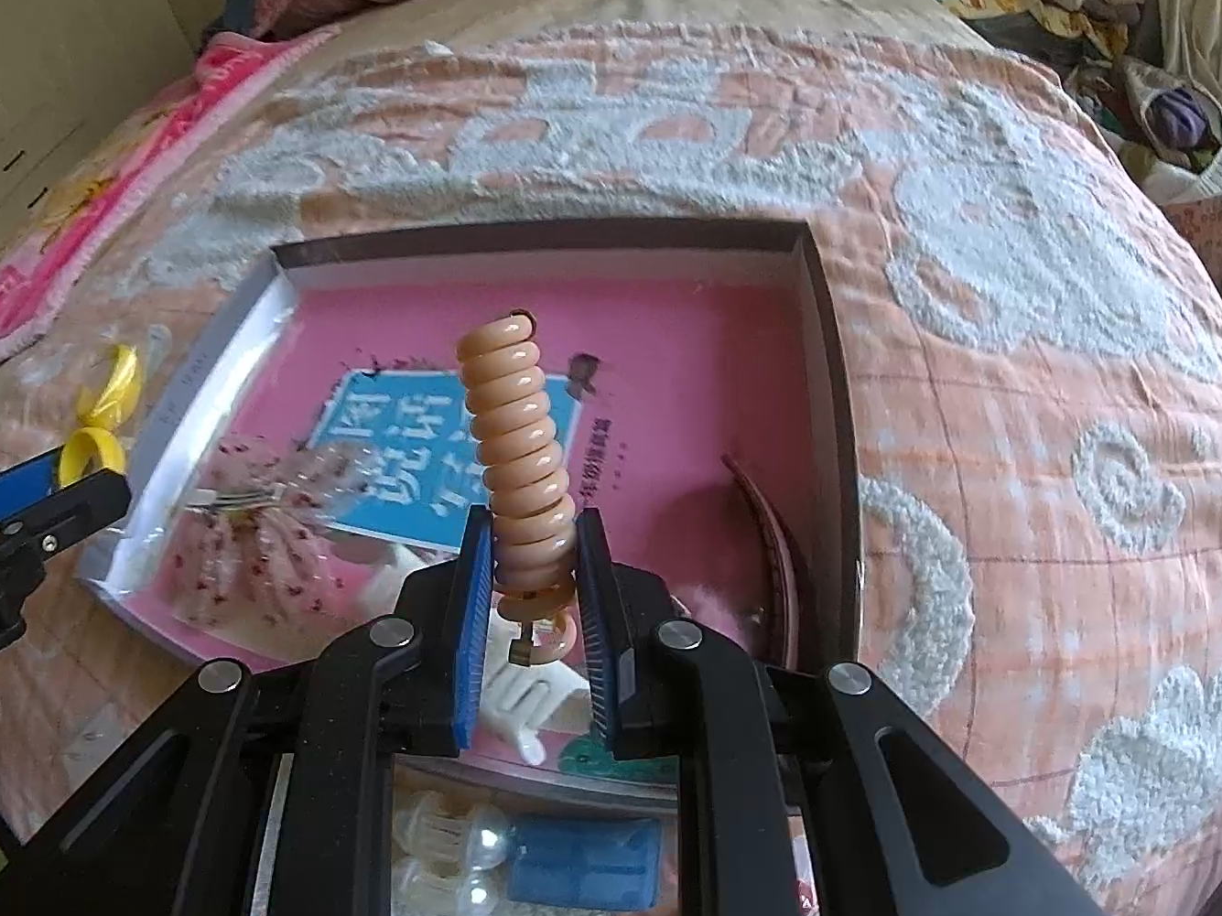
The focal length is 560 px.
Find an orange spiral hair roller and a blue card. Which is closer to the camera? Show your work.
Orange spiral hair roller: pixel (525, 477), depth: about 11.2 cm
Blue card: pixel (413, 418), depth: about 24.5 cm
Compare the depths: 11.2 < 24.5
Answer: orange spiral hair roller
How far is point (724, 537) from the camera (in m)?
0.18
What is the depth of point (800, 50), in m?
0.43
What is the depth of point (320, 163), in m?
0.46
